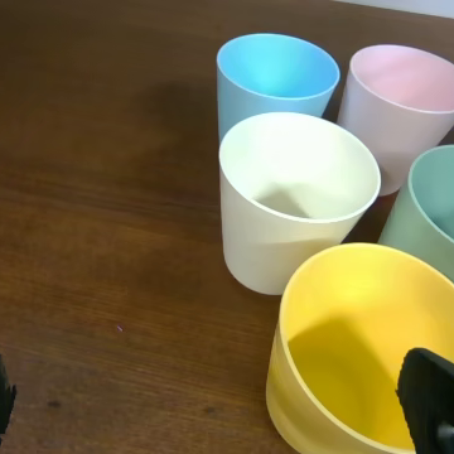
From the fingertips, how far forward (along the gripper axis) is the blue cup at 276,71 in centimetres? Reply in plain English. Moving straight along its axis, the tool tip reaches the level of the blue cup at 276,71 after 23.4 centimetres.
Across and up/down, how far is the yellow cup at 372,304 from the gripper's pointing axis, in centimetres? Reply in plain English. The in-plane displacement from the gripper axis to the yellow cup at 372,304 amounts to 7.4 centimetres to the right and 4.0 centimetres down.
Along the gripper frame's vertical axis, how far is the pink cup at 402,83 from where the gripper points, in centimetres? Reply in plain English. The gripper's vertical error to the pink cup at 402,83, expressed in its own frame, is 3.7 centimetres up.
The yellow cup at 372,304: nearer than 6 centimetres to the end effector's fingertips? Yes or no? No.
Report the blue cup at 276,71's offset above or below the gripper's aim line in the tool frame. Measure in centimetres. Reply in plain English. Looking through the wrist camera, the vertical separation between the gripper's forward line and the blue cup at 276,71 is 4.5 centimetres up.
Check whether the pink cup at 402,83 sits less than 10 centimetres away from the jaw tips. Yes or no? No.
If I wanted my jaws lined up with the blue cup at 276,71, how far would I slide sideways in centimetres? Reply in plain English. Relative to the jaws, the side-to-side position of the blue cup at 276,71 is 4.7 centimetres to the right.
